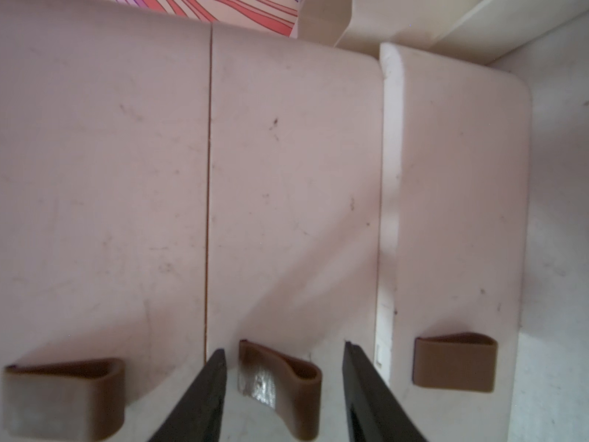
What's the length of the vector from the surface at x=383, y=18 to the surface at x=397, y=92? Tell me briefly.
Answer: roughly 40 mm
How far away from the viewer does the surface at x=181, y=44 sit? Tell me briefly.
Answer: Depth: 89 mm.
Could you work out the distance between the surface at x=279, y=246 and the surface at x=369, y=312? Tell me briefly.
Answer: Approximately 52 mm.
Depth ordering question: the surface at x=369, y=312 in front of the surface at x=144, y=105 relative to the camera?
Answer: no
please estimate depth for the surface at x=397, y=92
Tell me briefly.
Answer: 110 mm or so.
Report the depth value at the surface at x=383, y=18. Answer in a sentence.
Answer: I'd say 121 mm.
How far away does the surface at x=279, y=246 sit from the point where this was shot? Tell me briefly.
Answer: About 102 mm from the camera.
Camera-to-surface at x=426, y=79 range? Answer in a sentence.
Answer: The surface at x=426, y=79 sits about 111 mm away.
